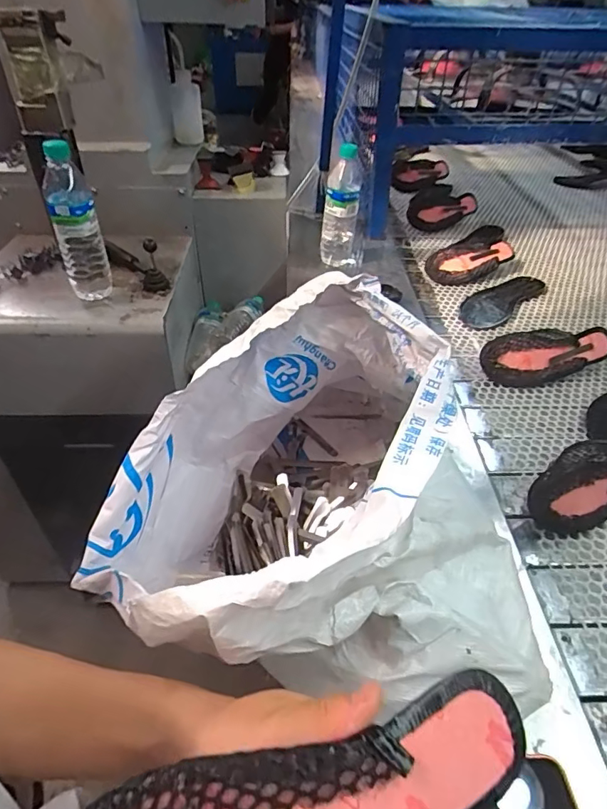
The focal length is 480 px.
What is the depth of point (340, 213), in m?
0.932
